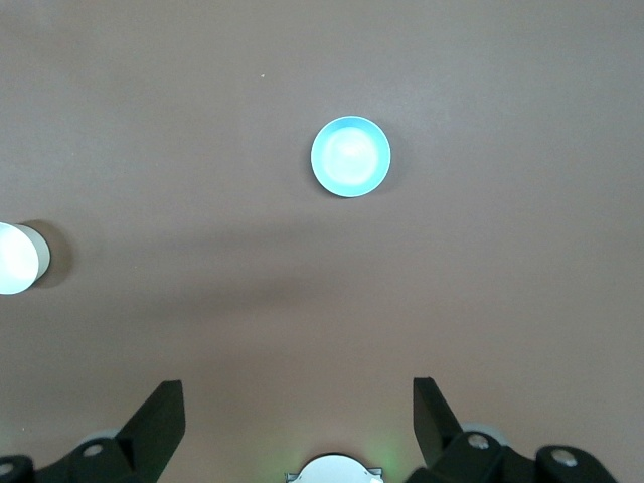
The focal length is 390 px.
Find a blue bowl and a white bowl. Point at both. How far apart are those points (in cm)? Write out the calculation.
Blue bowl: pixel (351, 157), depth: about 62.0 cm
White bowl: pixel (17, 258), depth: about 61.5 cm
Offset across the image: about 55.7 cm
Depth offset = 62.0 - 61.5 = 0.5 cm
Straight-line distance = sqrt(offset across the image^2 + depth offset^2) = sqrt(55.7^2 + 0.5^2) = 55.7 cm
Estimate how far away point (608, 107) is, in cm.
60.2
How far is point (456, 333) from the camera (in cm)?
68.2
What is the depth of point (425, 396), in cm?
13.1
